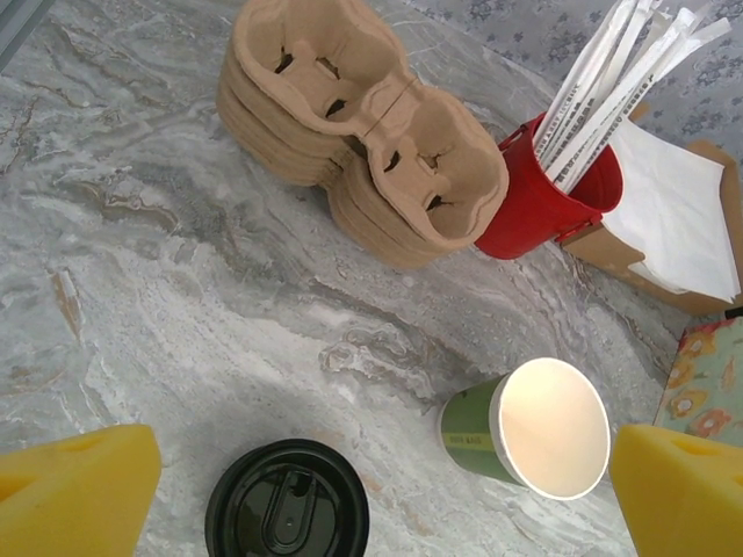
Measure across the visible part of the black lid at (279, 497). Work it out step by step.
Physical size ≈ 9.6 cm
Edges: (210, 497), (366, 497)
Size in pixels = 366 - 210 = 156 px
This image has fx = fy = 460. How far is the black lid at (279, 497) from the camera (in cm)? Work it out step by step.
Depth = focal length × physical size / size in pixels = 460 × 9.6 / 156 = 28.3 cm
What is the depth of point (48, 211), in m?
0.33
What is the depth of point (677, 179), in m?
0.55
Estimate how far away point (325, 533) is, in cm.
28.4
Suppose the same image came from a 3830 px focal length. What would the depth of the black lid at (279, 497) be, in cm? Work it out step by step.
Depth = focal length × physical size / size in pixels = 3830 × 9.6 / 156 = 235.7 cm
